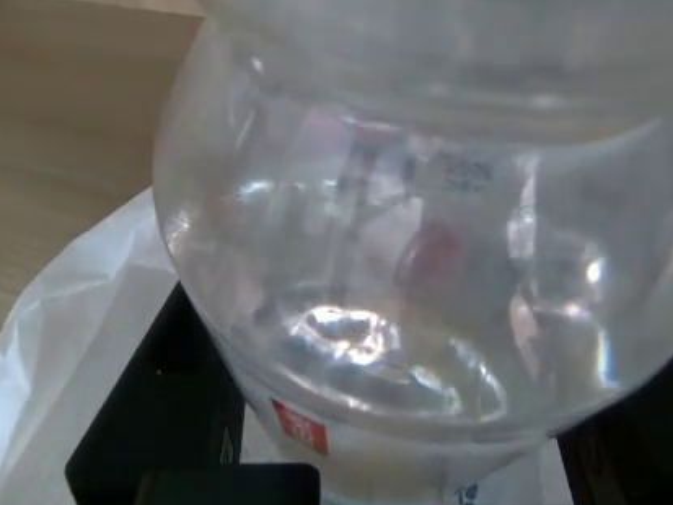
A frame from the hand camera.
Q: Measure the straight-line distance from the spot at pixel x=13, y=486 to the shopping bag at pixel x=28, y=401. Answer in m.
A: Approx. 0.030 meters
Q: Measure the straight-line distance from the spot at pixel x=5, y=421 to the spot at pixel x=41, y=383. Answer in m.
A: Approx. 0.018 meters
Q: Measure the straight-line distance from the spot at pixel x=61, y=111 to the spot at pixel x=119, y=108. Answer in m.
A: Approx. 0.050 meters
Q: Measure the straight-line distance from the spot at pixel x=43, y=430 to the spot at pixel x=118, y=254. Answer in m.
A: Approx. 0.074 meters
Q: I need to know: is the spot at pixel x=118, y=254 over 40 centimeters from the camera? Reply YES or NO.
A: NO
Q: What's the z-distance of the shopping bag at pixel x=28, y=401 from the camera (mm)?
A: Approx. 201 millimeters
